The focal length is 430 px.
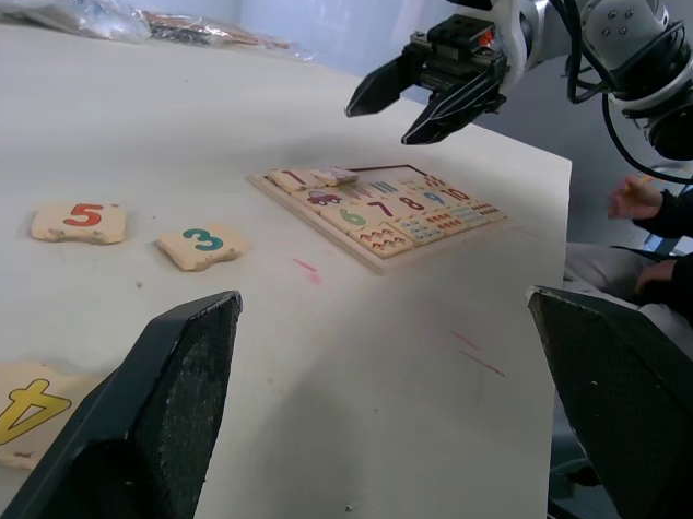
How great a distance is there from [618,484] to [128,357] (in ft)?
0.27

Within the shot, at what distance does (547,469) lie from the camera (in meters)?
0.16

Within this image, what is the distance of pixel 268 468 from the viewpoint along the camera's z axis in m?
0.12

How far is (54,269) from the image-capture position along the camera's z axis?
0.547 feet

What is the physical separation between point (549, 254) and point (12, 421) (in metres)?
0.34

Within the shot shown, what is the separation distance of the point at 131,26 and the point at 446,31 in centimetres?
47.0

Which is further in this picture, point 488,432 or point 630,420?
point 488,432

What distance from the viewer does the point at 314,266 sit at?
0.735ft

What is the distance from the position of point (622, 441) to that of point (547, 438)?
0.11 m

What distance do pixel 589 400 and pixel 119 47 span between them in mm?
623

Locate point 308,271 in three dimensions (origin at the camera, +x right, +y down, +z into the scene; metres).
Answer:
(-0.019, 0.006, 0.219)

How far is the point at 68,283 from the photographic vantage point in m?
0.16

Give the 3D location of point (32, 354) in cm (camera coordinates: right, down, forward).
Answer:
(-9.8, 3.0, 13.3)

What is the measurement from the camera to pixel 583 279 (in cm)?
103.2

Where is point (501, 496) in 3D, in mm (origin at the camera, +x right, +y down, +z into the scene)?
(50, 77, 138)

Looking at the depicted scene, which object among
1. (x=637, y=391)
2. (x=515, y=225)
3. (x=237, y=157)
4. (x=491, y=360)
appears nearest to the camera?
(x=637, y=391)

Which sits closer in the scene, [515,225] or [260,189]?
[260,189]

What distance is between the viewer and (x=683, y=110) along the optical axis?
36.2 cm

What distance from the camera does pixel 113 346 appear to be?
14.4 cm

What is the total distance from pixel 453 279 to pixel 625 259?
0.99 meters

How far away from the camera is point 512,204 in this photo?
0.42 meters

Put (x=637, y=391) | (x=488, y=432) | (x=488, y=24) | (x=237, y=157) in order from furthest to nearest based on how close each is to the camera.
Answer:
(x=237, y=157) > (x=488, y=24) > (x=488, y=432) > (x=637, y=391)

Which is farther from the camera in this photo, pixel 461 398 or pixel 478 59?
pixel 478 59
